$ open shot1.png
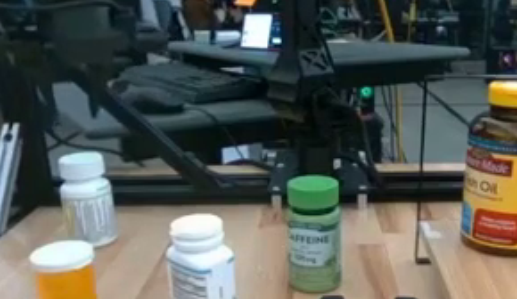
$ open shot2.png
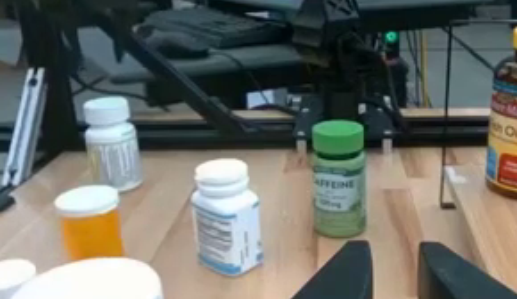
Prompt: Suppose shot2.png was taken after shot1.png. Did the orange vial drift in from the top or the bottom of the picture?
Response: the bottom

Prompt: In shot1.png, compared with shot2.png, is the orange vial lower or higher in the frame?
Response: lower

